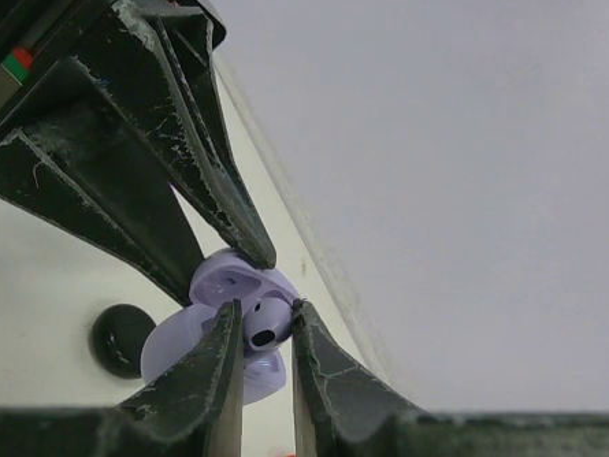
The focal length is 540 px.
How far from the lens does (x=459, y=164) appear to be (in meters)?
0.592

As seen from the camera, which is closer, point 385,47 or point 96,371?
point 96,371

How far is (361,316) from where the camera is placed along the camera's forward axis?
0.641 metres

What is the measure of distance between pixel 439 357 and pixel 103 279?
15.49 inches

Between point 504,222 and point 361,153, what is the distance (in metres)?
0.179

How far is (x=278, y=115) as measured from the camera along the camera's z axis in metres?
0.698

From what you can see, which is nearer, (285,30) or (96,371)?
(96,371)

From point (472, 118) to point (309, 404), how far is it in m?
0.556

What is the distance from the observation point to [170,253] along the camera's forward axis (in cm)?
15.8

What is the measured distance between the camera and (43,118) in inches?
5.79

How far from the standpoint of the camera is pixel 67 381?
29.1 cm

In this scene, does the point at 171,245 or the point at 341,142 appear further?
the point at 341,142

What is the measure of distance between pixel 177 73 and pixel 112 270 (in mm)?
255

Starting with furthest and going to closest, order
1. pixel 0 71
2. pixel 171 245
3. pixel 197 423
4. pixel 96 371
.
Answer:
pixel 96 371 > pixel 171 245 > pixel 0 71 > pixel 197 423

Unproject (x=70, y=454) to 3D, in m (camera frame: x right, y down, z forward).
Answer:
(-0.014, 0.014, 0.031)

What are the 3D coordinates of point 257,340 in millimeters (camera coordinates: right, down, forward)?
(-13, 30, 142)

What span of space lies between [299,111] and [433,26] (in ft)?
0.605

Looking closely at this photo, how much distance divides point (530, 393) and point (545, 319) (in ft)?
0.260

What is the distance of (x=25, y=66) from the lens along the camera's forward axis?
0.135 meters

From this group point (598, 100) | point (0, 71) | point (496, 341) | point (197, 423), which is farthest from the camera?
point (496, 341)

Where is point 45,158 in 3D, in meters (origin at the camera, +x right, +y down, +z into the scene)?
(-0.070, -0.019, 0.142)

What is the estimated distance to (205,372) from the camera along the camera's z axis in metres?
0.091

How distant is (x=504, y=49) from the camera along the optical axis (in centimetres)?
57.1
